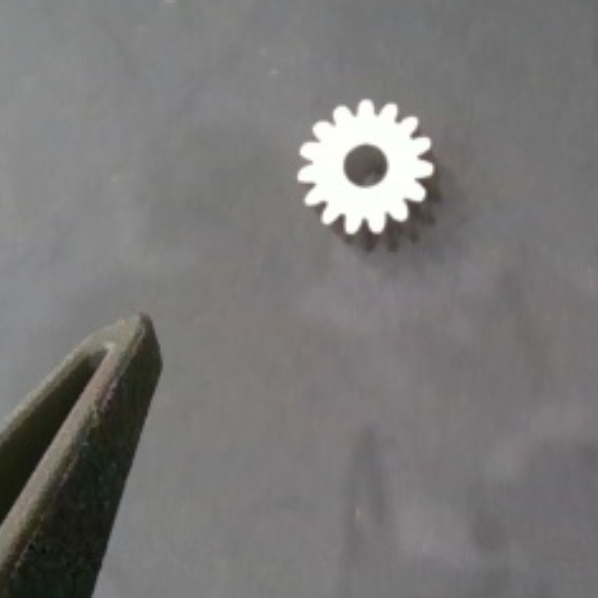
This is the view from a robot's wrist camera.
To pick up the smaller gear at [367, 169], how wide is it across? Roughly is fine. approx. 4 centimeters
